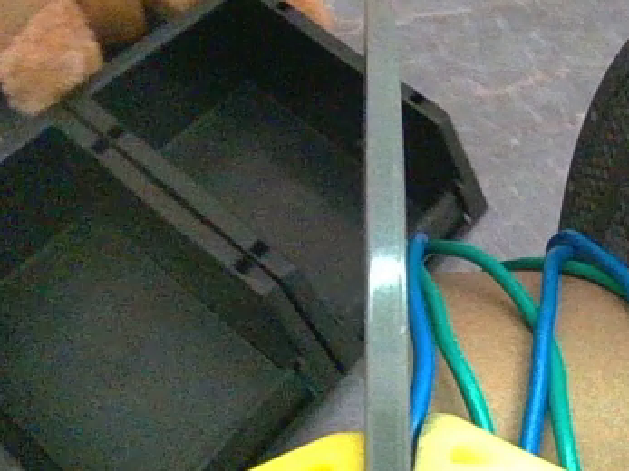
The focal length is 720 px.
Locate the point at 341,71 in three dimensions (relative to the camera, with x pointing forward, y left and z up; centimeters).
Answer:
(36.8, -1.5, 8.5)

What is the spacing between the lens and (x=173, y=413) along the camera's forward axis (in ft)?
1.162

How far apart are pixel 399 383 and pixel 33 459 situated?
0.279 meters

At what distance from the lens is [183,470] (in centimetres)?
34.3

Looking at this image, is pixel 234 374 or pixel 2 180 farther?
pixel 234 374

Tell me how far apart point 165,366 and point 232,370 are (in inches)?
1.29

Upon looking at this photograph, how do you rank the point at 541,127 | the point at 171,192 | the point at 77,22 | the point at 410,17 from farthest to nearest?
the point at 410,17
the point at 541,127
the point at 77,22
the point at 171,192

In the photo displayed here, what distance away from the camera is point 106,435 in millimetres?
349

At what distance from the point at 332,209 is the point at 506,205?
103 millimetres

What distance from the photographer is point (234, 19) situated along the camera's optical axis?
39.1 cm

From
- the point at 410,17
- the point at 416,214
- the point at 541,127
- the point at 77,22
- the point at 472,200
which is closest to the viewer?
the point at 77,22

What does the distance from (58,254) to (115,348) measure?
0.204 feet

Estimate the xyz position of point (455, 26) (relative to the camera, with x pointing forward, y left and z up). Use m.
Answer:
(0.477, -0.097, 0.144)

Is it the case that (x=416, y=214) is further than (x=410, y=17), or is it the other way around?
(x=410, y=17)

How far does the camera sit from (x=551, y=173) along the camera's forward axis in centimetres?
42.5

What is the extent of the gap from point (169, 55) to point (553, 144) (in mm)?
237

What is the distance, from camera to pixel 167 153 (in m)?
0.421

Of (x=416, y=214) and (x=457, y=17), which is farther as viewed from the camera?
(x=457, y=17)

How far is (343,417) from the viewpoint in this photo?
35.7 cm

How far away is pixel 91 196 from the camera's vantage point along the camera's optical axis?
388 mm

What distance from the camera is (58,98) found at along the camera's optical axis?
0.341m

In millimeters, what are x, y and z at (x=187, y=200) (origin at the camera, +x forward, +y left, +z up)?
(319, 55, 16)

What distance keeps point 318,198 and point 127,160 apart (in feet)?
0.391
